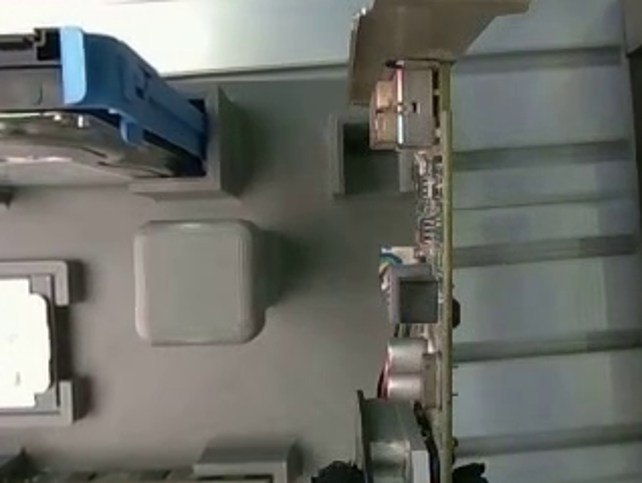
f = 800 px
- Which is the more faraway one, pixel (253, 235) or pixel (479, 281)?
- Pixel (479, 281)
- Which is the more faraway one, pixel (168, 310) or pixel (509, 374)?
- Pixel (509, 374)
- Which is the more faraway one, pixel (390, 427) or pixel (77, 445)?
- Pixel (77, 445)
